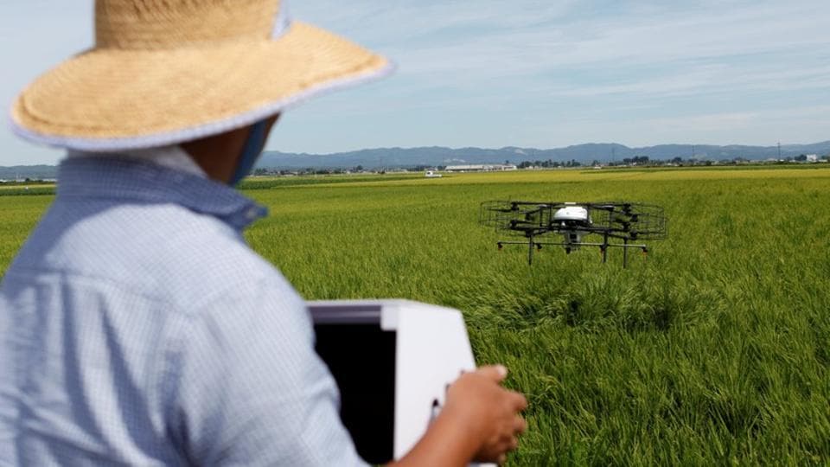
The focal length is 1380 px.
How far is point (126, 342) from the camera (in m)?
1.390
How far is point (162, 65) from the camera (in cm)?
143.4
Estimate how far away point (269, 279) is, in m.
1.390
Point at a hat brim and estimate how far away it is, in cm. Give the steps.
Pixel: (185, 89)
Opposite edges: (11, 118), (385, 58)
Span in the image = sqrt((385 - 11)^2 + (118 - 58)^2) = 379 px
True span: about 39.3 cm
Distance from the camera = focal length * true span / span in the image = 1380 * 39.3 / 379 = 143.1 cm
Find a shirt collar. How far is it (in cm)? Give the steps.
Pixel: (154, 187)
Opposite edges: (59, 168), (266, 209)
Span in the image = sqrt((266 - 59)^2 + (209 - 168)^2) = 211 px
True span: about 21.8 cm
Distance from the camera = focal length * true span / span in the image = 1380 * 21.8 / 211 = 142.6 cm
